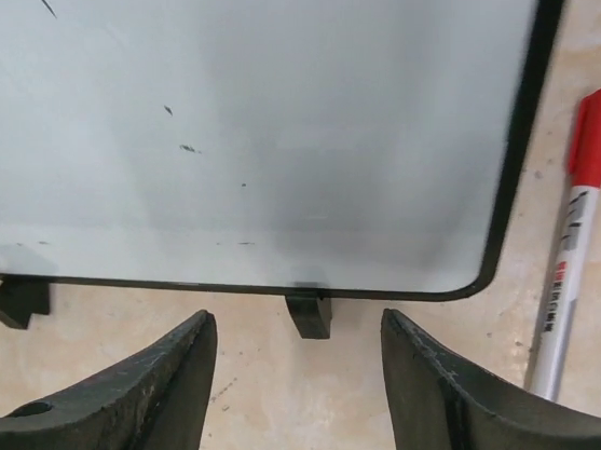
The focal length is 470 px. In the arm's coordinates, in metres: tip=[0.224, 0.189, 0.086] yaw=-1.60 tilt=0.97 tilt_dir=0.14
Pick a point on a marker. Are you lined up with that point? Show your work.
Marker: at (598, 110)
Spot straight below the gripper: (325, 313)
Gap right in the image ≈ 0.111 m
Gap up in the image ≈ 0.083 m
Image right, in the arm's axes = (cos(yaw), sin(yaw)) = (cos(-1.60), sin(-1.60)) = (-0.029, -1.000)
Image up, in the arm's axes = (-sin(yaw), cos(yaw)) = (1.000, -0.029)
Move = gap right × image right + gap up × image up = 0.111 × (-0.029, -1.000) + 0.083 × (1.000, -0.029) = (0.080, -0.113) m
Goal = tip + move = (0.224, 0.189) + (0.080, -0.113) = (0.304, 0.076) m
Length of the move = √(0.080² + (-0.113)²) = 0.138 m
Lined up (within 0.02 m)? 0.138 ≥ 0.02, so no
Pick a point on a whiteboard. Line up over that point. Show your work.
Whiteboard: at (207, 138)
Spot straight below the gripper: (325, 313)
Gap right in the image ≈ -0.020 m
Gap up in the image ≈ 0.051 m
Image right, in the arm's axes = (cos(yaw), sin(yaw)) = (cos(-1.60), sin(-1.60)) = (-0.029, -1.000)
Image up, in the arm's axes = (-sin(yaw), cos(yaw)) = (1.000, -0.029)
Move = gap right × image right + gap up × image up = -0.020 × (-0.029, -1.000) + 0.051 × (1.000, -0.029) = (0.052, 0.019) m
Goal = tip + move = (0.224, 0.189) + (0.052, 0.019) = (0.276, 0.208) m
Length of the move = √(0.052² + 0.019²) = 0.055 m
Lined up to begin with (within 0.02 m)? 0.055 ≥ 0.02, so no
